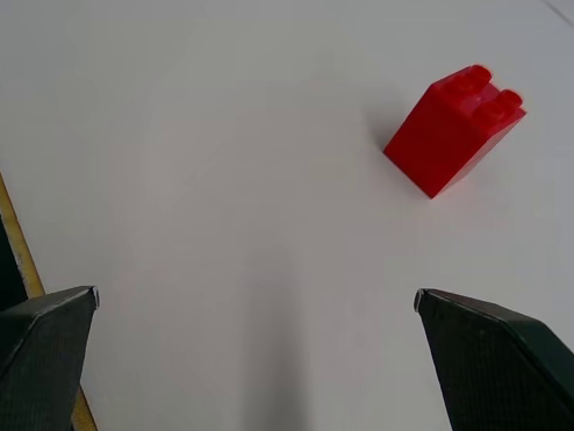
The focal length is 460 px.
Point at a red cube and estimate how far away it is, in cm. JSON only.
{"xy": [453, 129], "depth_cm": 17.0}
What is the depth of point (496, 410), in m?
0.073
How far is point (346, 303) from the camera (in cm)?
15.7
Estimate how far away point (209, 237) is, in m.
0.162
